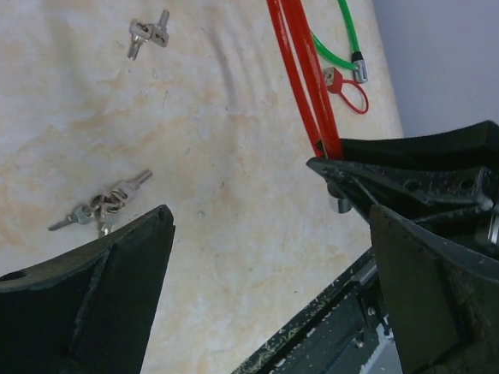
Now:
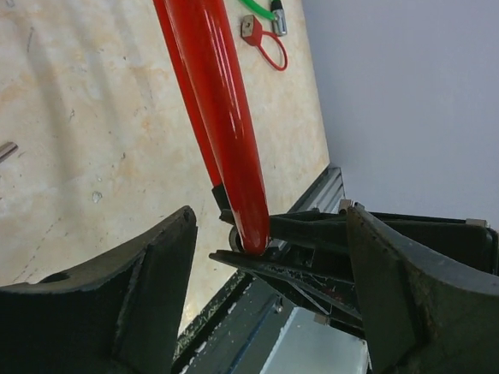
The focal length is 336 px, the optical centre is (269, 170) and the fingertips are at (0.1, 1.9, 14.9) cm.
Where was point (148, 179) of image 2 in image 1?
[240, 205]
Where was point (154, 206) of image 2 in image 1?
[244, 228]
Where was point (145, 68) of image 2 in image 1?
[242, 116]
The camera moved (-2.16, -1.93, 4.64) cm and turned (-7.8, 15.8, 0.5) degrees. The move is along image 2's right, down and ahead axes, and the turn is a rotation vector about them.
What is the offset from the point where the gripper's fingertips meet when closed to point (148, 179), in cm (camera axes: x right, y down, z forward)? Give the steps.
Match in image 1: (240, 205)
Lens distortion: small
With the camera's turn undone = (240, 205) rotated by (7.8, -15.8, -0.5) degrees = (142, 160)
Disparity in y = 160 - 179 = -19 px
Pixels from centre = 160 - 170 = -10 px
Depth = (focal length * move down - pixels from centre * move ahead) / disparity = (336 * (-1.93) - (-10) * 4.64) / (-19) = (-648.48 - (-46.4)) / (-19) = -602.08 / (-19) = 31.7 cm
Right of the camera = (x - centre x) * depth / focal length = (148 - 269) * 31.7 / 336 = -11.4 cm
Down from the camera = (y - centre y) * depth / focal length = (179 - 170) * 31.7 / 336 = 0.8 cm
From the fingertips = (right, down, depth) - fingertips = (-11.4, 0.8, 31.7) - (0.1, 1.9, 14.9) = (-11.5, -1.1, 16.8) cm
Would the fingertips close on that exact spot? no
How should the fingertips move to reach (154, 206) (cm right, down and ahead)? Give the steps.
Match in image 1: (244, 228)
Lens distortion: small
With the camera's turn undone = (244, 228) rotated by (7.8, -15.8, -0.5) degrees = (148, 184)
Disparity in y = 184 - 206 = -22 px
Pixels from centre = 184 - 170 = 14 px
Depth = (focal length * move down - pixels from centre * move ahead) / disparity = (336 * (-1.93) - 14 * 4.64) / (-22) = (-648.48 - 64.96) / (-22) = -713.44 / (-22) = 32.4 cm
Right of the camera = (x - centre x) * depth / focal length = (154 - 269) * 32.4 / 336 = -11.1 cm
Down from the camera = (y - centre y) * depth / focal length = (206 - 170) * 32.4 / 336 = 3.5 cm
From the fingertips = (right, down, depth) - fingertips = (-11.1, 3.5, 32.4) - (0.1, 1.9, 14.9) = (-11.2, 1.6, 17.5) cm
Would the fingertips close on that exact spot? no
